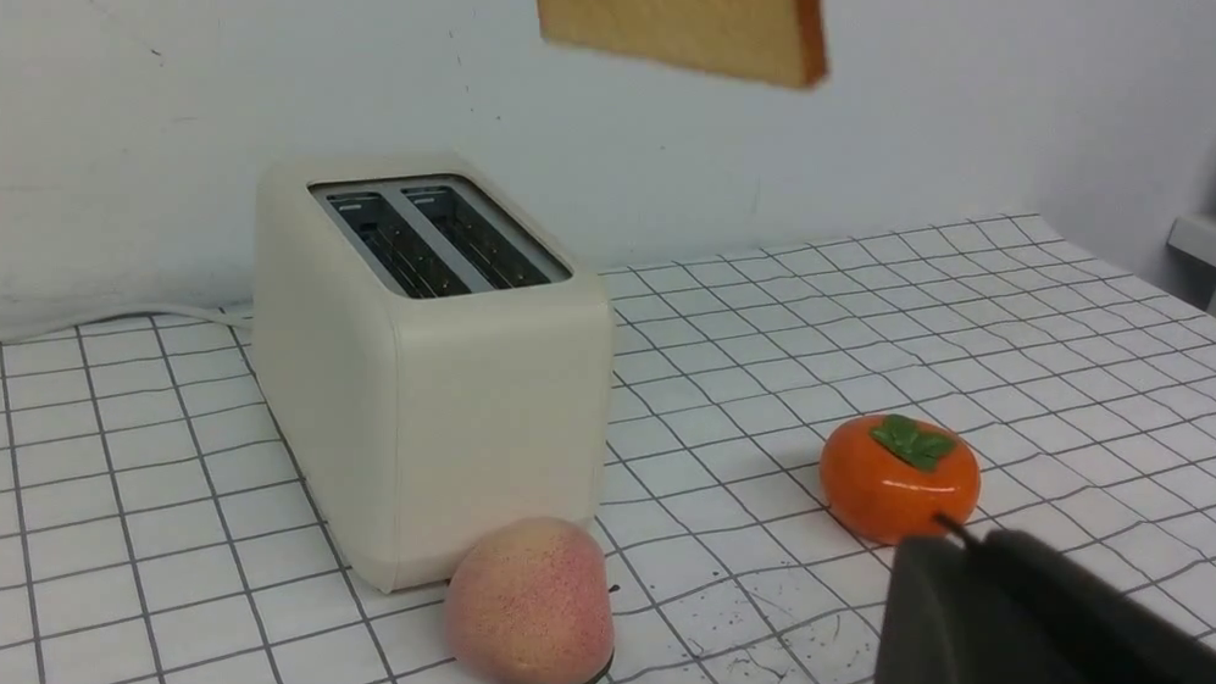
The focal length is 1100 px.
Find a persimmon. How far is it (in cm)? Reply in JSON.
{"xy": [900, 468], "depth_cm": 61.1}
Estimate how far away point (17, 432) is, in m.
0.640
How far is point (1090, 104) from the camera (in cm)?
108.9
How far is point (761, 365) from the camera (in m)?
0.808
